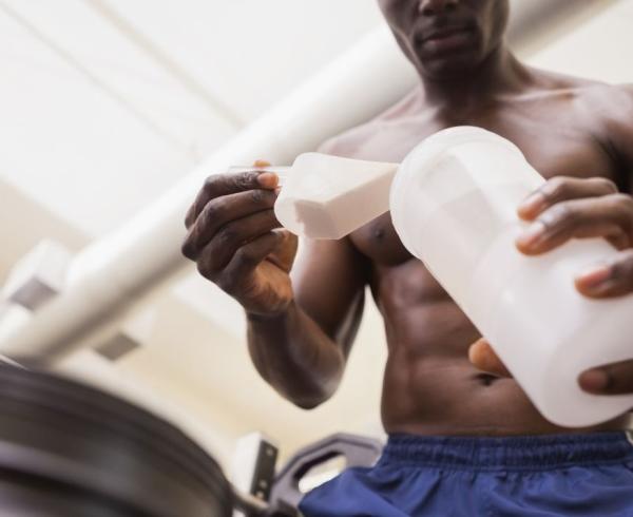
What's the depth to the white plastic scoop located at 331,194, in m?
0.70 m.
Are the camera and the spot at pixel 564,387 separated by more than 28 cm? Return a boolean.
True
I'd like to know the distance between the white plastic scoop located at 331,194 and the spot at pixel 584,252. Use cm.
17 cm.
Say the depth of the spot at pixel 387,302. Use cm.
92 cm.
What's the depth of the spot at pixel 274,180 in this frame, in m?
0.75 m.
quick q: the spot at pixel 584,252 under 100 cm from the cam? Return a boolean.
True
